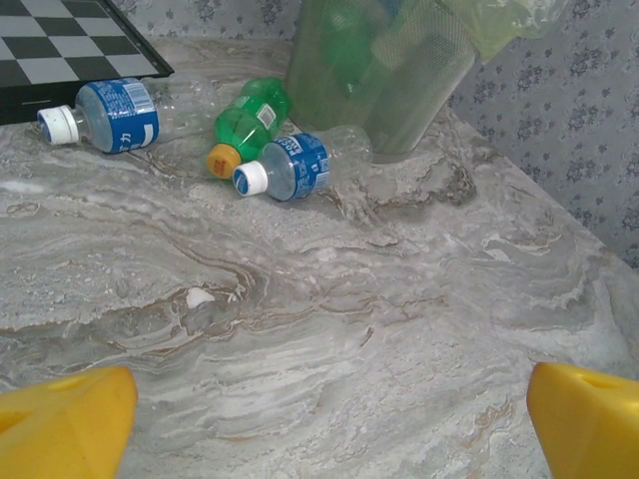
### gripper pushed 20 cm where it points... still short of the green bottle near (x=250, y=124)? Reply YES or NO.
YES

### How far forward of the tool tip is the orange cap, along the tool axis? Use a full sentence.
To be level with the orange cap, the gripper must still advance 29.7 cm.

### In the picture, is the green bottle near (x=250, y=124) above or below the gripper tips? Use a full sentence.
In the picture, the green bottle near (x=250, y=124) is above the gripper tips.

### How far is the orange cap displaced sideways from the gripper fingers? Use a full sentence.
The side-to-side move that centers the gripper on the orange cap is 10.0 cm left.

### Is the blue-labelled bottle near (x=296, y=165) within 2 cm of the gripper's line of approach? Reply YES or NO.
NO

